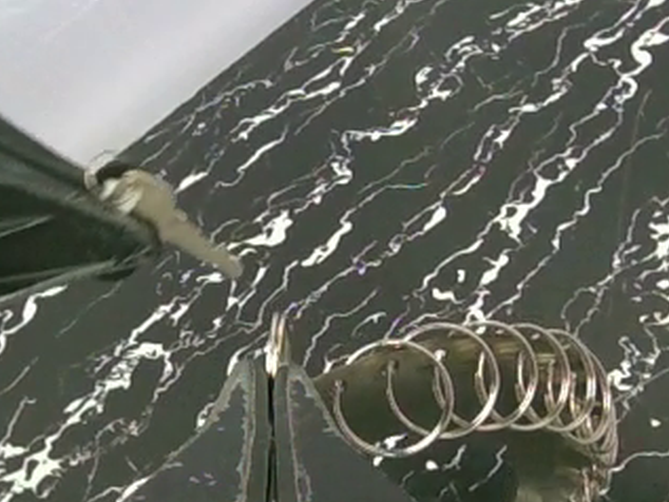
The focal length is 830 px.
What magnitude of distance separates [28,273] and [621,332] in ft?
1.22

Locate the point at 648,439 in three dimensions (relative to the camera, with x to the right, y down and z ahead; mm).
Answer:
(171, 104, 459)

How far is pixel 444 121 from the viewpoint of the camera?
710 millimetres

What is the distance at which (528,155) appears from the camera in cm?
65.1

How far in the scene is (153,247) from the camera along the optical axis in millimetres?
273

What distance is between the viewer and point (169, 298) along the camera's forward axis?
0.64 m

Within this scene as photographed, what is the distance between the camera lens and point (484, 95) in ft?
2.36

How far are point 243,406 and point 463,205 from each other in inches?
20.75

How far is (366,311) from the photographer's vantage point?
580 millimetres

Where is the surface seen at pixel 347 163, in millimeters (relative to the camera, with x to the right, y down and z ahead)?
(10, -73, 703)

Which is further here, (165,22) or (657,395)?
(165,22)

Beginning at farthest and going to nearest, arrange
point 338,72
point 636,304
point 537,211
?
point 338,72 → point 537,211 → point 636,304

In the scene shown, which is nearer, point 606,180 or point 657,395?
point 657,395

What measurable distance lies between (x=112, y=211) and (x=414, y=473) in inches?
11.17

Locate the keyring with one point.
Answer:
[484,384]

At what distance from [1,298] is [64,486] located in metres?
0.31

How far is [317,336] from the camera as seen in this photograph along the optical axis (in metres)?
0.57

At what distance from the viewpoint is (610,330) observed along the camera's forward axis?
20.34 inches
